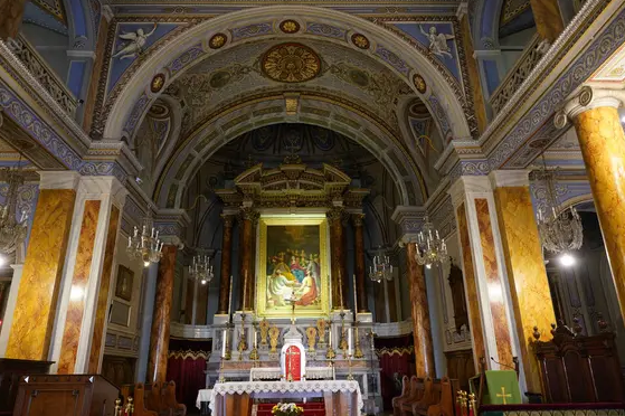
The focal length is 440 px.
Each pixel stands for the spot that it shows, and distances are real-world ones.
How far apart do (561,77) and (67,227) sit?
7.37 meters

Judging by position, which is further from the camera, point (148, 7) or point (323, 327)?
point (323, 327)

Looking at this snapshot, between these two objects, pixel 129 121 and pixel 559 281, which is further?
pixel 559 281

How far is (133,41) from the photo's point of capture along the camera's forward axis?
8.49m

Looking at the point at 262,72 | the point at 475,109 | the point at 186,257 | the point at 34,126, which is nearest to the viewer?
the point at 34,126

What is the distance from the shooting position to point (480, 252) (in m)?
7.18

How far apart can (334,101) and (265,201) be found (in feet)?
12.4

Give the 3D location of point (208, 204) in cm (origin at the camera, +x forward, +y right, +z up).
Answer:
(1488, -349, 13)

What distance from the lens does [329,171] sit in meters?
13.5

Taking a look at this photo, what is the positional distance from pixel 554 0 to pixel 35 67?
23.2 ft

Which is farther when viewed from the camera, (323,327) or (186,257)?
(186,257)

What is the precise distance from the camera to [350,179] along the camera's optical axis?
13432 millimetres

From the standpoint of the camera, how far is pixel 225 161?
1510 centimetres

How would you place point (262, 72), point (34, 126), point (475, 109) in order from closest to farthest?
point (34, 126)
point (475, 109)
point (262, 72)

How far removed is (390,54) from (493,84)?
216cm

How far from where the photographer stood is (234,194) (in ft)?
45.2

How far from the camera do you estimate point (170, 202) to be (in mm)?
11189

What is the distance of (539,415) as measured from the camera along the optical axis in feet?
15.6

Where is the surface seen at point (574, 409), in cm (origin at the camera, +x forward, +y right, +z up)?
(477, 280, -216)

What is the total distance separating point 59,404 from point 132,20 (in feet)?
23.6

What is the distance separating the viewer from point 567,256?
264 inches

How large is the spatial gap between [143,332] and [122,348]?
3.95ft

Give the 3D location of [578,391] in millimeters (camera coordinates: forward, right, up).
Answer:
(5986, 3571, -2469)
